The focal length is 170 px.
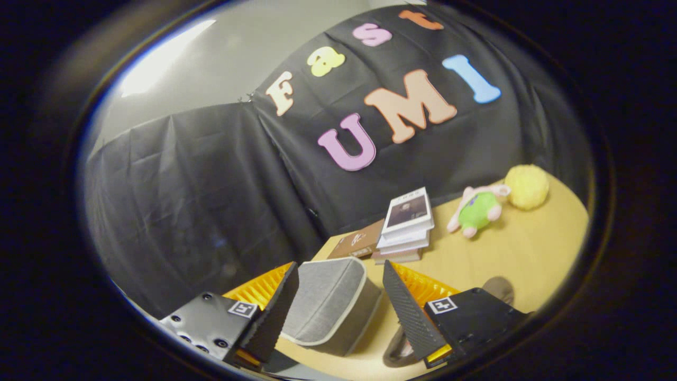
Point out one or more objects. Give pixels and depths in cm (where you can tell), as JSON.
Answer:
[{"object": "shoe", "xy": [400, 347]}, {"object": "yellow fluffy ball", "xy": [526, 186]}, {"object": "brown book", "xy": [358, 242], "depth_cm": 65.2}, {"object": "grey fabric storage box", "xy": [331, 304], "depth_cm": 25.8}, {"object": "black cloth wall", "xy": [211, 196], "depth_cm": 72.5}, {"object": "wooden table", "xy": [529, 254]}]

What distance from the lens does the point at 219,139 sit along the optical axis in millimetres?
852

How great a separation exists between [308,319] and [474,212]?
0.497 meters

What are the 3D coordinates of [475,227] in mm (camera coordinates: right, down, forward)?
(375, 97, 379)

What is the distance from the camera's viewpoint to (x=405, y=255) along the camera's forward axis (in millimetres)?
479

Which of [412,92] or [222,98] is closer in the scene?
[412,92]

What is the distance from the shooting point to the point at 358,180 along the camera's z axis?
0.998m

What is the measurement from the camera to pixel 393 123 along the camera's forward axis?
0.754 metres

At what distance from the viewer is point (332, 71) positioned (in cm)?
74.2

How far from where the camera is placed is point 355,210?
1.084m

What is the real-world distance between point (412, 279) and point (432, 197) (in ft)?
2.708

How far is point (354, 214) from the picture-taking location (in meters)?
1.098

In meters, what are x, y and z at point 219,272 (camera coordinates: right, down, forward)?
(-0.581, 0.408, 0.589)

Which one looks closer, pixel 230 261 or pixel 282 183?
pixel 230 261

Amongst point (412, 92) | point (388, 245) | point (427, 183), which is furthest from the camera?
point (427, 183)

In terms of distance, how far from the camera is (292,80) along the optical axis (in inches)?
34.75

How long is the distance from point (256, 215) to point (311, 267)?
60.5 centimetres

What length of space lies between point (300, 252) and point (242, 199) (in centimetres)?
50.2
